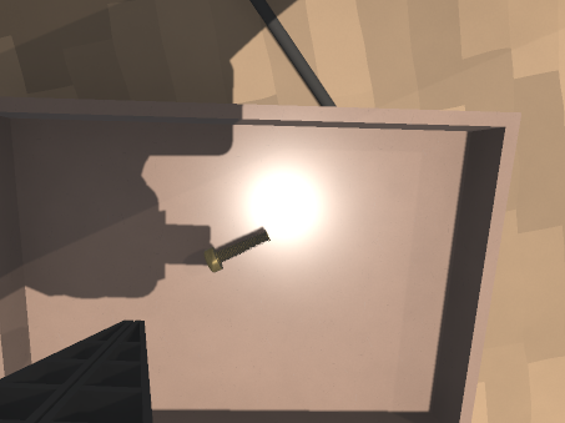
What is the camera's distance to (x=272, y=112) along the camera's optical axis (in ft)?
0.46

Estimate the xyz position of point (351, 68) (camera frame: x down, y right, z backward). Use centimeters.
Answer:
(-6.4, 3.0, -16.6)

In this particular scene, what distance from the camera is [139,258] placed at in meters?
0.16

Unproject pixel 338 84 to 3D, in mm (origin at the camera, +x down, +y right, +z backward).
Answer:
(-57, 24, -166)

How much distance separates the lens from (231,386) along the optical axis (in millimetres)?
175

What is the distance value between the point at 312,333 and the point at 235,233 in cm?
6.5

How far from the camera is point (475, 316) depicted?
165 millimetres

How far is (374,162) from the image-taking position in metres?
0.17

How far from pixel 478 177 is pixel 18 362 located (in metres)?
0.23

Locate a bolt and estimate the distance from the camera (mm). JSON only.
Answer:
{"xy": [232, 251], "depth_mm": 158}

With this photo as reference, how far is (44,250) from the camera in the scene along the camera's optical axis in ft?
0.50

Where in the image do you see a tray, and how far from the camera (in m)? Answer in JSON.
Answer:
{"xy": [281, 312], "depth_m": 0.174}

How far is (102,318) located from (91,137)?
87 millimetres

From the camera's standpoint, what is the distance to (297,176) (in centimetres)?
16.6

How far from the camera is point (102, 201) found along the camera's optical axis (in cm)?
15.4
